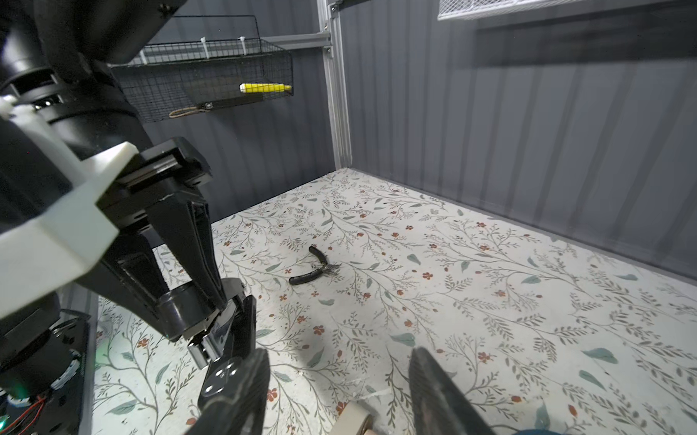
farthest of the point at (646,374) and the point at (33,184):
point at (646,374)
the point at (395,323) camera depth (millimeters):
378
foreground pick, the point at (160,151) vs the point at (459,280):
point at (160,151)
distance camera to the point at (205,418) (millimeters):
62
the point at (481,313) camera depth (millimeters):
378
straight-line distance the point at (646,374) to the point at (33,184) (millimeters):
503
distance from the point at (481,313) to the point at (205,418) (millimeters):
396
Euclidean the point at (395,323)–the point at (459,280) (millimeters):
137
